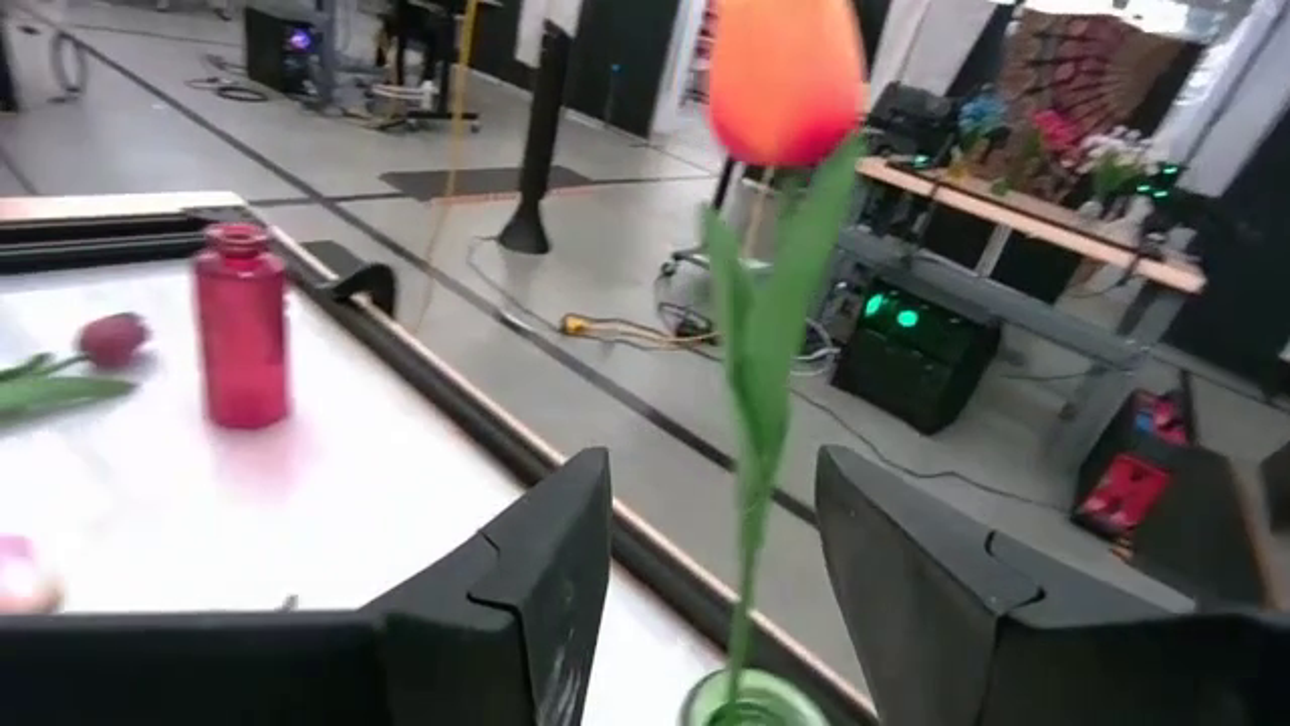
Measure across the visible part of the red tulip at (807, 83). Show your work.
Real size ~ 3.3 cm
Opposite edges: (710, 83), (863, 83)
Size in pixels = 863 - 710 = 153 px
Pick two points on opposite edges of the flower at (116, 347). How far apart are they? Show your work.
Real size ~ 3.6 cm
Opposite edges: (102, 319), (126, 366)
Size in pixels = sqrt((126 - 102)**2 + (366 - 319)**2) = 53 px
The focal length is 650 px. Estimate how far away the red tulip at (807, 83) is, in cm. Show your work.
Depth = focal length * real size / size in pixels = 650 * 3.3 / 153 = 14.0 cm
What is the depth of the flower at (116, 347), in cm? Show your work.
Depth = focal length * real size / size in pixels = 650 * 3.6 / 53 = 44.2 cm
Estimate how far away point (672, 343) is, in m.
2.71
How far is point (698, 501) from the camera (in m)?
1.88
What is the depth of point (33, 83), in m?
3.49
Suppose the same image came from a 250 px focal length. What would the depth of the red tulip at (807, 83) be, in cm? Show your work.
Depth = focal length * real size / size in pixels = 250 * 3.3 / 153 = 5.4 cm
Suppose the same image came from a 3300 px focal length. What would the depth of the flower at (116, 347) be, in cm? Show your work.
Depth = focal length * real size / size in pixels = 3300 * 3.6 / 53 = 224.2 cm
